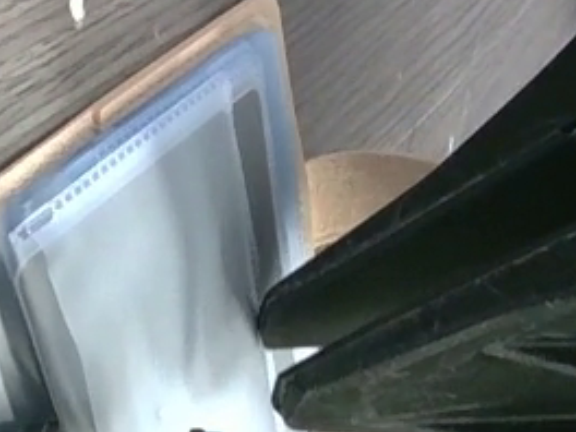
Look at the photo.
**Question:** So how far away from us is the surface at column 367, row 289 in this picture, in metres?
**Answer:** around 0.183 m

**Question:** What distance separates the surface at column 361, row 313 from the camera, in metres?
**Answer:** around 0.186 m

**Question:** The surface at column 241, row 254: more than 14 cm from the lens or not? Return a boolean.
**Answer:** true

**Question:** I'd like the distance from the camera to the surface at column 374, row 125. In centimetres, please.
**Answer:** around 25.4 cm

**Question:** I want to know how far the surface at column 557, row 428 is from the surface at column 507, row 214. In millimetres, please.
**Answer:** around 41 mm

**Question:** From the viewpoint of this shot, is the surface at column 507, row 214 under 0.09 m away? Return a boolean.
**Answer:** false

